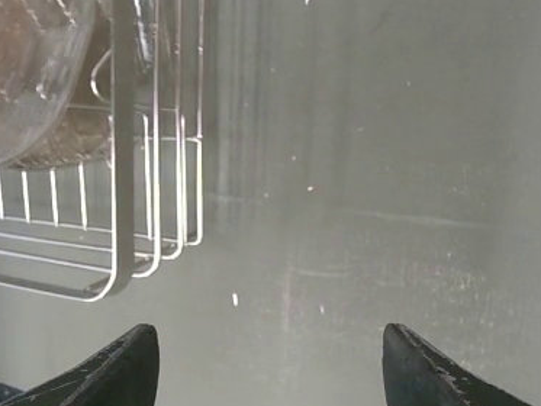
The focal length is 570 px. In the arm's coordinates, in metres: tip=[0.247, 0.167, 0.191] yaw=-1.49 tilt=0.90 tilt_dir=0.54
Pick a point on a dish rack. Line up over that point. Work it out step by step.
Dish rack: pixel (83, 228)
Going straight down, the gripper lands at: (436, 268)
Error right in the picture ≈ -0.262 m
Error up in the picture ≈ 0.014 m
Picture right, in the arm's axes = (cos(yaw), sin(yaw)) = (cos(-1.49), sin(-1.49)) = (0.081, -0.997)
Picture up, in the arm's axes = (-sin(yaw), cos(yaw)) = (0.997, 0.081)
Move = error right · picture right + error up · picture up = -0.262 · (0.081, -0.997) + 0.014 · (0.997, 0.081) = (-0.007, 0.262) m
Goal = tip + move = (0.247, 0.167) + (-0.007, 0.262) = (0.240, 0.429) m
Distance to move = √((-0.007)² + 0.262²) = 0.262 m
Lined up already (within 0.02 m)? 0.262 ≥ 0.02, so no
